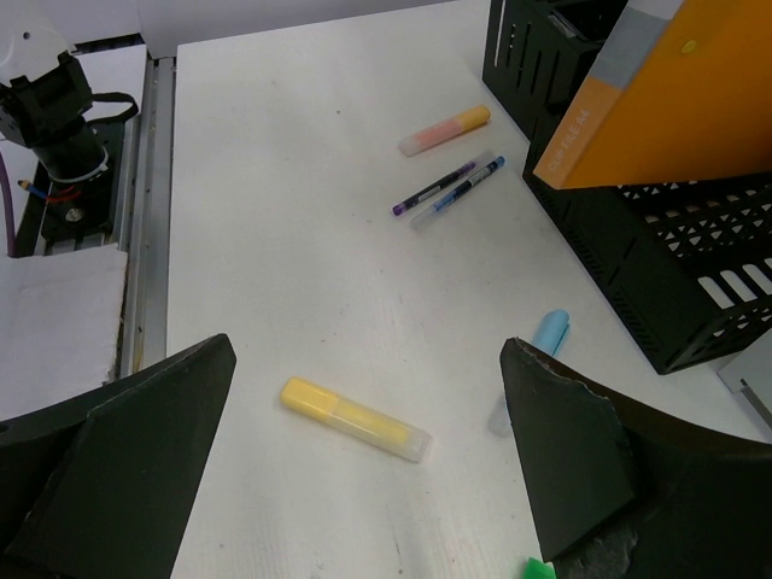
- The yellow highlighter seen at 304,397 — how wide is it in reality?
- Roughly 2.2 centimeters.
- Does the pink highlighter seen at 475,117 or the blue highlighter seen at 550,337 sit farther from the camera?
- The pink highlighter sits farther back.
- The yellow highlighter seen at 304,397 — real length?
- 11.7 centimeters.
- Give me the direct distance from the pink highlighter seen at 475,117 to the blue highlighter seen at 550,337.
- The distance is about 30.1 centimeters.
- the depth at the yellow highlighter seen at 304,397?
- I'd estimate 36.0 centimeters.
